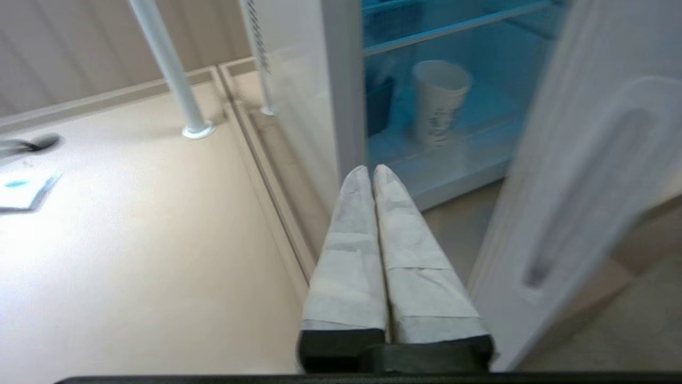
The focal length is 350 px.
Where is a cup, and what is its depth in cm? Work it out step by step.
Position in the image: (434, 127)
Edges: (416, 103), (462, 102)
Span in pixels = sqrt((462 - 416)^2 + (103 - 102)^2) = 46 px
Physical span ≈ 6.1 cm
Distance from the camera = focal length * physical span / span in pixels = 350 * 6.1 / 46 = 46.4 cm
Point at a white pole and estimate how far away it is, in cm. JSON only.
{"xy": [197, 129], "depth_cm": 65.0}
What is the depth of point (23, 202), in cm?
55.9
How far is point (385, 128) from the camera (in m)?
0.536
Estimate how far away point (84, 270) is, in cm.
46.4
